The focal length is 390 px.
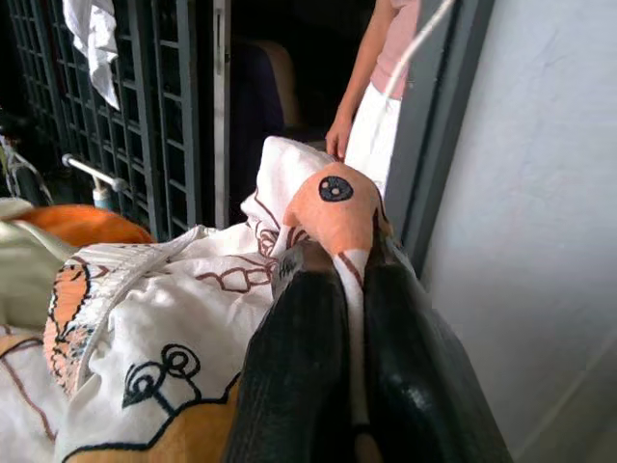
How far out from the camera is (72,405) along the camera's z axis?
8.0cm

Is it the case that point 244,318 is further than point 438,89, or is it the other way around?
point 438,89

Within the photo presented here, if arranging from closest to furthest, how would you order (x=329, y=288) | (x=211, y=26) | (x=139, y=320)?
(x=329, y=288) < (x=139, y=320) < (x=211, y=26)

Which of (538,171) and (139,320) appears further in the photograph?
(538,171)

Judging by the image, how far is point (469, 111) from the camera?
1.730 feet

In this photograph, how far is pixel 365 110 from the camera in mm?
854

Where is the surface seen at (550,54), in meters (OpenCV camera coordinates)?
(0.279, -0.199, 0.449)

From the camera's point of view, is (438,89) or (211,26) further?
(211,26)

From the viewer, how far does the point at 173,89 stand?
3.736 feet

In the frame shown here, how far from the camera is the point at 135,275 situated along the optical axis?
117 millimetres

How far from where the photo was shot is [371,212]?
81 millimetres

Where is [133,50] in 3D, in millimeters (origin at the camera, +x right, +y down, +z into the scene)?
(-487, -489, 1080)

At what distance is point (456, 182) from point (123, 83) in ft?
3.628

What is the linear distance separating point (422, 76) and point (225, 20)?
0.758 m

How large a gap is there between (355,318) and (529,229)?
0.561 meters

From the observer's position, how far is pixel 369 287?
6.6 centimetres

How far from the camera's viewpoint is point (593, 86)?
1.426 feet

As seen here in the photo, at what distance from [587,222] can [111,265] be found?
0.553m

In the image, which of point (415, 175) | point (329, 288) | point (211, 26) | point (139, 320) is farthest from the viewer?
point (211, 26)

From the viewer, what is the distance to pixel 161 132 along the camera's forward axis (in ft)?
3.910

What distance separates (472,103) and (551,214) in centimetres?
18.1

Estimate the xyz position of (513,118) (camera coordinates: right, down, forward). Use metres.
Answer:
(0.263, -0.140, 0.503)
